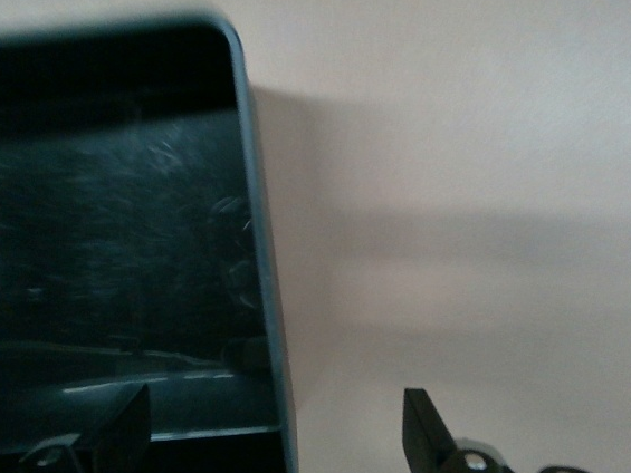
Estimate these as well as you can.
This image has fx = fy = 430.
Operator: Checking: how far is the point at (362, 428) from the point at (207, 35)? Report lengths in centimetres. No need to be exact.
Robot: 25 cm
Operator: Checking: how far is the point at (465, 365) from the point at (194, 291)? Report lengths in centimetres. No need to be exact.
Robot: 18 cm
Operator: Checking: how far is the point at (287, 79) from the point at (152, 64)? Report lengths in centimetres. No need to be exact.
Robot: 7 cm
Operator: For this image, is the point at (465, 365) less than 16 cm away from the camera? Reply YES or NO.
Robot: NO
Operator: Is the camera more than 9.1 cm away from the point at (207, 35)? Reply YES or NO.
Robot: YES
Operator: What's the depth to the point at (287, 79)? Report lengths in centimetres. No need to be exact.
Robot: 24 cm
